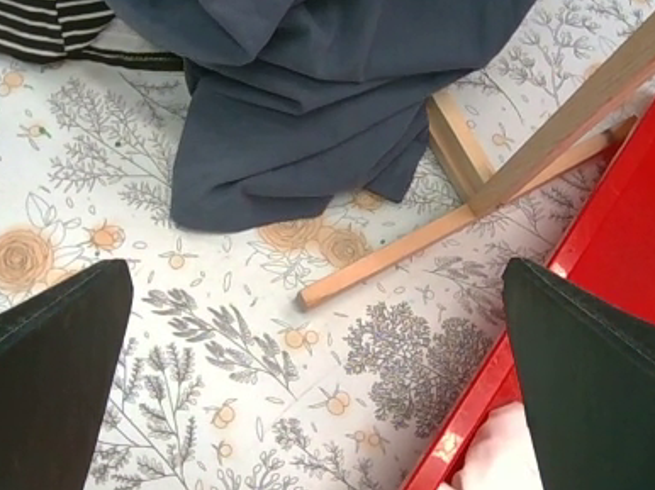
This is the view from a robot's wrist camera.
Of the spot at pixel (616, 456) and the spot at pixel (82, 141), the one sitting further away is the spot at pixel (82, 141).
The real-world distance between the spot at pixel (245, 328) and the spot at pixel (591, 477) is approximately 33cm.
The camera's distance to the spot at pixel (24, 258) is greater than its distance to the spot at pixel (591, 477) by 31cm.
The camera sees the spot at pixel (418, 151) at a depth of 45cm.
Measured in 3D, the distance from the spot at pixel (24, 258) to the spot at pixel (616, 456) is 40cm.
The estimated depth of the spot at pixel (245, 328) from the camera is 42cm.
The distance from the camera to the spot at pixel (360, 285) is 44cm.
